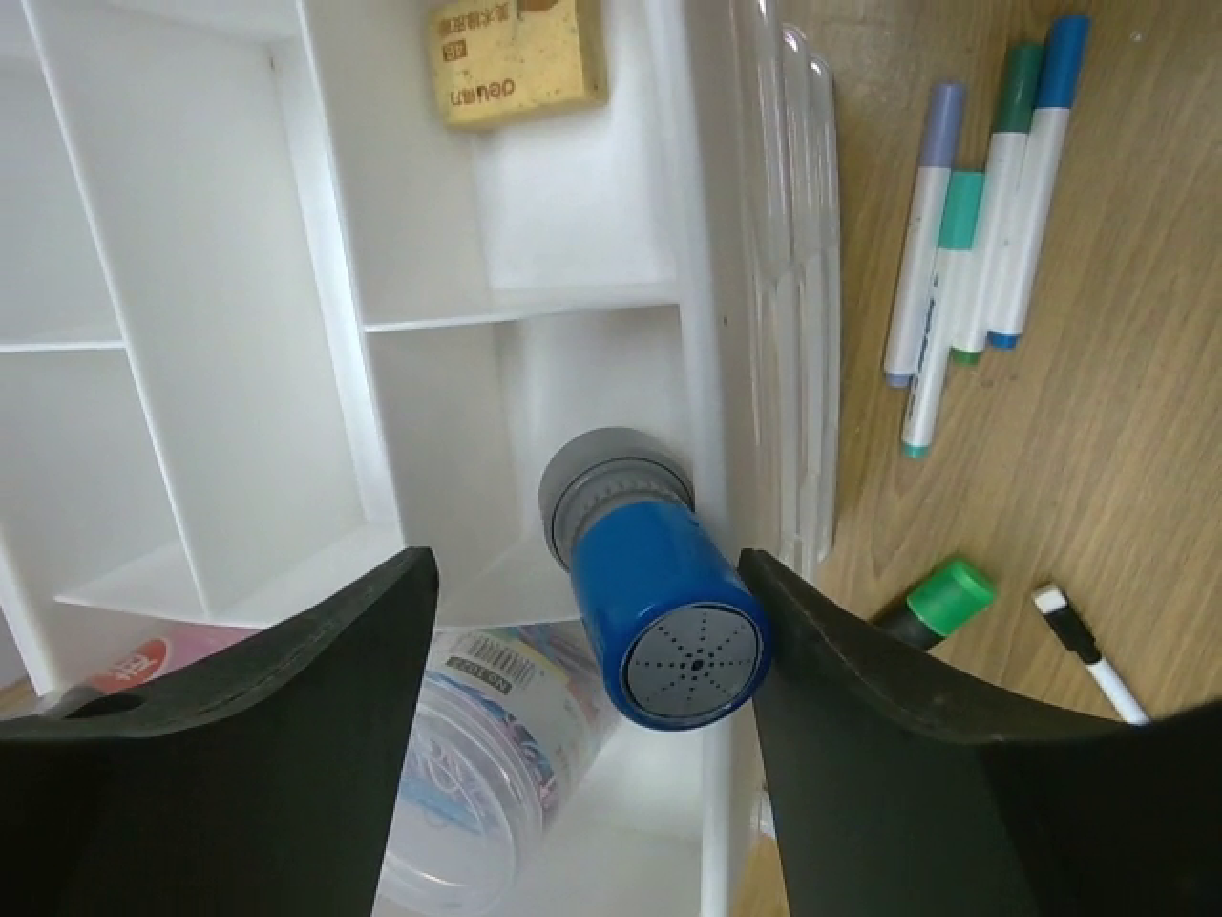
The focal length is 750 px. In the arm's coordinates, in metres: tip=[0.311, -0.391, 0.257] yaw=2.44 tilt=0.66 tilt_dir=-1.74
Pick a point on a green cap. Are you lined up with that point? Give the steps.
Green cap: pixel (1016, 104)
Going straight down, the gripper lands at: (584, 561)
Error right in the image ≈ 0.084 m
Error up in the image ≈ 0.107 m
Image right, in the arm's axes = (cos(yaw), sin(yaw)) = (cos(2.44), sin(2.44)) = (-0.764, 0.645)
Image up, in the arm's axes = (-sin(yaw), cos(yaw)) = (-0.645, -0.764)
Move = error right × image right + error up × image up = 0.084 × (-0.764, 0.645) + 0.107 × (-0.645, -0.764) = (-0.133, -0.028) m
Goal = tip + move = (0.311, -0.391) + (-0.133, -0.028) = (0.178, -0.419) m
Length of the move = √((-0.133)² + (-0.028)²) = 0.136 m
Lined up (within 0.02 m)? 0.136 ≥ 0.02, so no
